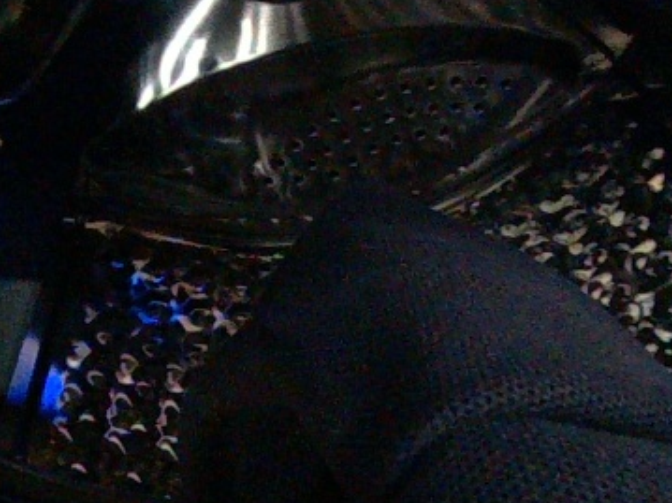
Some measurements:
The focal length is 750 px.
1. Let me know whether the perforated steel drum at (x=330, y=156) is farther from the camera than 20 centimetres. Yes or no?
Yes
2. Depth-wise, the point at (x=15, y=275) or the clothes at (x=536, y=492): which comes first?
The clothes at (x=536, y=492)
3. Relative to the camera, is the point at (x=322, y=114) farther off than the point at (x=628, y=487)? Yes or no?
Yes
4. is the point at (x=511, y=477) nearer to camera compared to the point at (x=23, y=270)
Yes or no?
Yes
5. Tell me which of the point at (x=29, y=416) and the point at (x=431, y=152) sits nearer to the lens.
The point at (x=29, y=416)
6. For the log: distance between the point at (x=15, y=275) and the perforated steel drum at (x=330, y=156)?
24.5 centimetres
